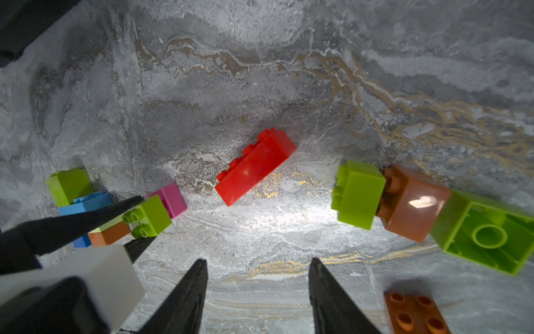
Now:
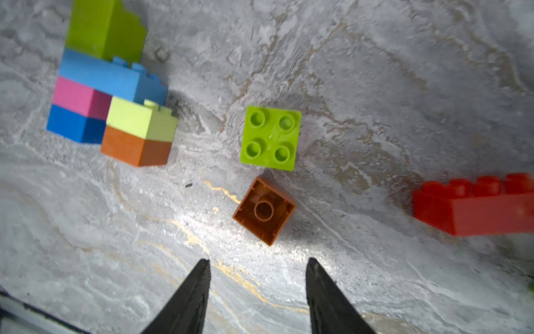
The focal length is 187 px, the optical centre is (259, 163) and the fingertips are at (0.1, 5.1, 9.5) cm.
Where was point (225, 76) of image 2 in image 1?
[122, 169]
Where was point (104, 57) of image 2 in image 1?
[69, 203]
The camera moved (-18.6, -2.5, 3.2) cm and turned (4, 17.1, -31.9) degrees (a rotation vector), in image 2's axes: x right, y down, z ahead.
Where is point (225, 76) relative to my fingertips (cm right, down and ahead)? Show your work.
Match in image 1: (122, 169)
Lens distortion: small
Corrected for the turn = (122, 169) rotated by (-4, -17.1, 31.9) degrees = (36, 70)
Parallax in x = 36 - 225 = -189 px
Pixels from centre = 36 - 259 = -223 px
Depth = (focal length * move right - pixels from centre * move ahead) / parallax = (187 * (-18.6) - (-223) * 3.2) / (-189) = (-3478.2 - (-713.6)) / (-189) = -2764.6 / (-189) = 14.6 cm
Right of the camera ≈ -2.7 cm
Down from the camera ≈ -6.4 cm
Offset = (right, down, depth) - fingertips = (-2.7, -6.4, 14.6) - (0.1, 5.1, 9.5) = (-2.8, -11.5, 5.1) cm
Would closing now pinch that exact spot? no
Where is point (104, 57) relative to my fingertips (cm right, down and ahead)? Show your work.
Match in image 1: (69, 203)
Lens distortion: small
Corrected for the turn = (69, 203) rotated by (-4, -17.1, 31.9) degrees = (-89, 57)
Parallax in x = -89 - 104 = -193 px
Pixels from centre = -89 - 259 = -348 px
Depth = (focal length * move right - pixels from centre * move ahead) / parallax = (187 * (-18.6) - (-348) * 3.2) / (-193) = (-3478.2 - (-1113.6)) / (-193) = -2364.6 / (-193) = 12.3 cm
Right of the camera ≈ -10.2 cm
Down from the camera ≈ -6.5 cm
Offset = (right, down, depth) - fingertips = (-10.2, -6.5, 12.3) - (0.1, 5.1, 9.5) = (-10.3, -11.6, 2.8) cm
Would closing now pinch that exact spot? no
